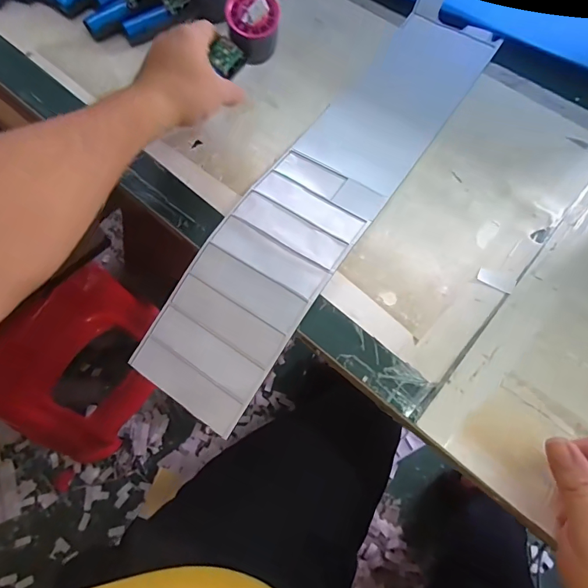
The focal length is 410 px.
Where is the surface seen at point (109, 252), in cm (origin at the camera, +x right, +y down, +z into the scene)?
(-54.8, -12.2, 122.3)

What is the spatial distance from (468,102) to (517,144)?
3.08 inches

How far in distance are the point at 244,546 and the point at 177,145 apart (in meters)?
0.528

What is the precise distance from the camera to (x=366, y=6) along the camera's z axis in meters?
0.574

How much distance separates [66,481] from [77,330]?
1.597ft

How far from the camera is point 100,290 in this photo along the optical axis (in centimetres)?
70.9

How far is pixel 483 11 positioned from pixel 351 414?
57.8 cm

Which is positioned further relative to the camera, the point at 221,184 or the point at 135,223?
the point at 135,223

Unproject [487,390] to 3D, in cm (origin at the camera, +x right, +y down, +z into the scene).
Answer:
(16.9, 8.4, 35.7)

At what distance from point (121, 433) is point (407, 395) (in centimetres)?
87.1

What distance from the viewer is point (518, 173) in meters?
0.453

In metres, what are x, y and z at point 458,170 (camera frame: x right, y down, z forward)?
(0.182, -0.137, 0.452)

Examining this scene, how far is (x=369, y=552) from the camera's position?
2.999 feet

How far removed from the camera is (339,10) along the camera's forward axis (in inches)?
22.60

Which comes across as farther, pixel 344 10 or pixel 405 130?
pixel 344 10

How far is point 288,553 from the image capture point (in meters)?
0.559

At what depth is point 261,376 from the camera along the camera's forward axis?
1.241ft

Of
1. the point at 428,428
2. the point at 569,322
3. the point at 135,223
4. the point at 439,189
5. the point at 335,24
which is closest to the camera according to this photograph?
the point at 428,428

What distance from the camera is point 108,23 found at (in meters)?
0.536

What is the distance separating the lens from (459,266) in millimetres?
408

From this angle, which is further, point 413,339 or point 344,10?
point 344,10

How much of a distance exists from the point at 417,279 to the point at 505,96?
11.01 inches

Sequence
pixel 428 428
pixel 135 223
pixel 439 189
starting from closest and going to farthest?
1. pixel 428 428
2. pixel 439 189
3. pixel 135 223
